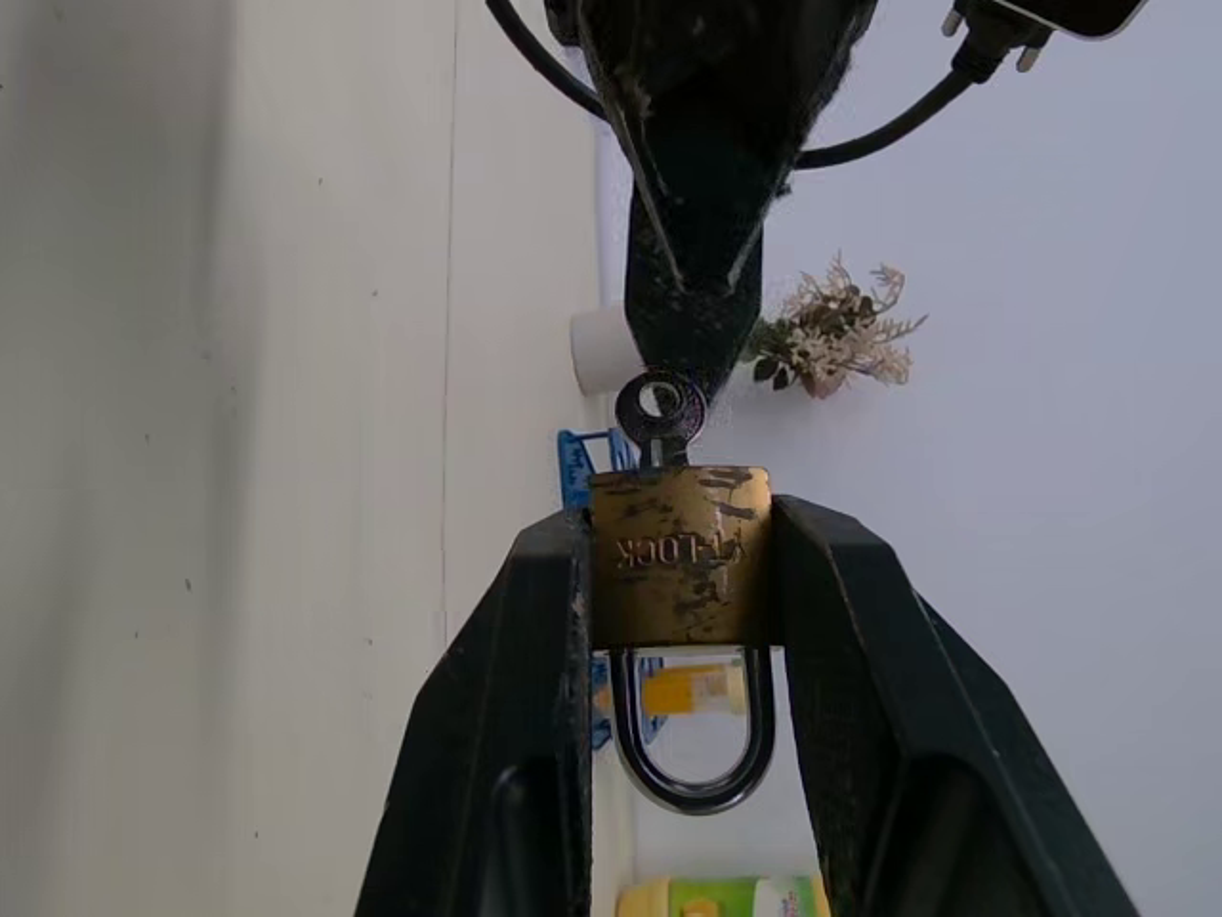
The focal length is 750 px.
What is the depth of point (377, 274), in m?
0.317
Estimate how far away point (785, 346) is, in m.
0.716
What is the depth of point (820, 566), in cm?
7.9
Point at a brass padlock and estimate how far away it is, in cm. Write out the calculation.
Position in the image: (680, 533)
Edges: (680, 466), (682, 644)
Size in the image = √((682 - 680)² + (644 - 466)²) = 178 px
Actual size ≈ 2.2 cm
Depth = focal length · actual size / size in the image = 750 · 2.2 / 178 = 9.3 cm
